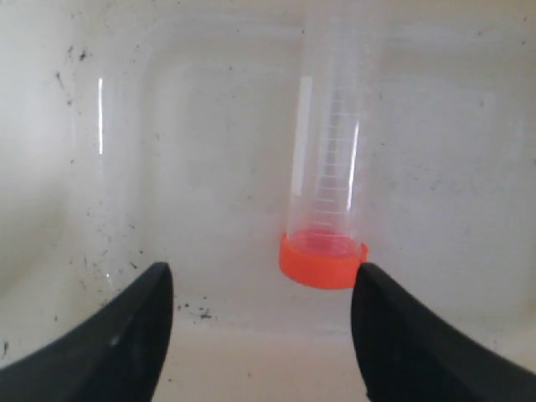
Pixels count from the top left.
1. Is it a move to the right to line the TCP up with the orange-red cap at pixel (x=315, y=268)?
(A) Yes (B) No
A
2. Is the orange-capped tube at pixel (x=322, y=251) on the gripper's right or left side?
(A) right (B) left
A
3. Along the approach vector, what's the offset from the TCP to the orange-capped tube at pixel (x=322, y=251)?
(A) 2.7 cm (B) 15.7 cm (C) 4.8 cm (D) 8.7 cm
C
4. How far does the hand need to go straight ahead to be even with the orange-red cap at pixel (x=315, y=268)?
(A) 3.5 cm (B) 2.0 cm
A
